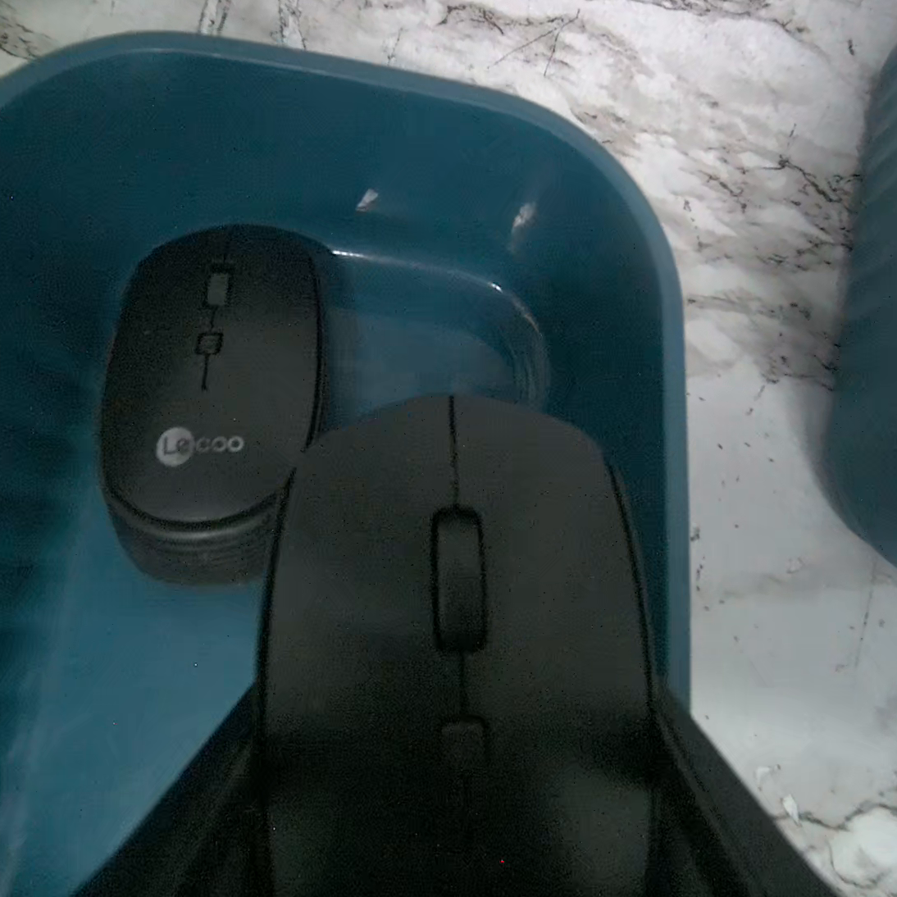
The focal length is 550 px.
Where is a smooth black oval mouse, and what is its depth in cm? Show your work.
Position in the image: (210, 416)
Edge pixels: (102, 397), (322, 409)
Span in pixels = √((322 - 102)² + (409 - 397)²) = 220 px
True span ≈ 5.1 cm
Distance = focal length × true span / span in pixels = 550 × 5.1 / 220 = 12.8 cm
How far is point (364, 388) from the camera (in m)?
0.17
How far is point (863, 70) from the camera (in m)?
0.25
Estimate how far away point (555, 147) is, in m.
0.14
